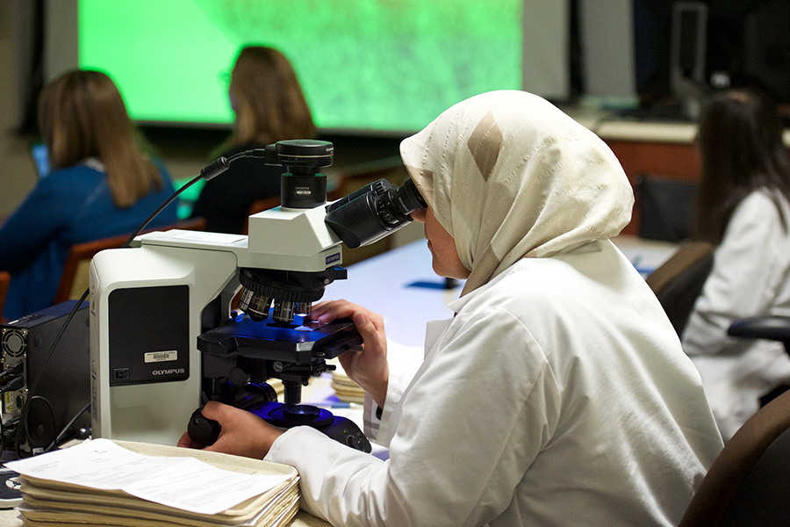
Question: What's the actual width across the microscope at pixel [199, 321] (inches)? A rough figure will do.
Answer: I'd estimate 13 in.

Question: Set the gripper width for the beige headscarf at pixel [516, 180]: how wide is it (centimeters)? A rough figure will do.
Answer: Looks like 24 cm.

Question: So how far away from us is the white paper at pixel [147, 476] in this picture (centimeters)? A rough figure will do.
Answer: 128 cm, roughly.

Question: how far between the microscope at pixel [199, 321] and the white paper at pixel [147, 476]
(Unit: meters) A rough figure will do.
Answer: Looks like 0.21 m.

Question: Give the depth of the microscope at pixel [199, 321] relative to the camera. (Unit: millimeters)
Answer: Maybe 1428 mm.

